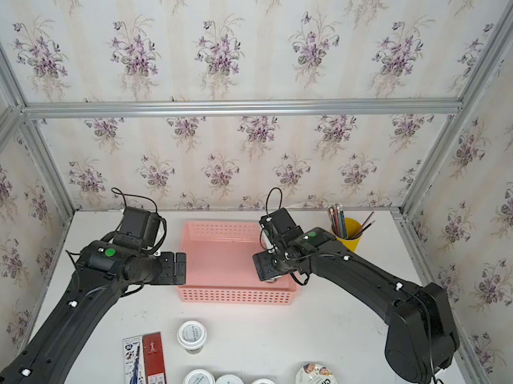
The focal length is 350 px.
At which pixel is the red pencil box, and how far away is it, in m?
(157, 383), 0.843 m
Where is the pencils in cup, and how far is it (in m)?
(336, 214), 0.998 m
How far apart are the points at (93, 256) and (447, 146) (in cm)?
104.5
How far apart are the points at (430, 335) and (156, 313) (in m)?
0.674
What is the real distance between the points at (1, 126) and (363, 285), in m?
0.905
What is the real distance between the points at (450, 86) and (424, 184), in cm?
31.6
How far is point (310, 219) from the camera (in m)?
1.258
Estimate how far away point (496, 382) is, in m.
0.899
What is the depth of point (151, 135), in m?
1.048
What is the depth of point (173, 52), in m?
0.882
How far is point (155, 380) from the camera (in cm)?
84.4
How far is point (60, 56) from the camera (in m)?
0.876
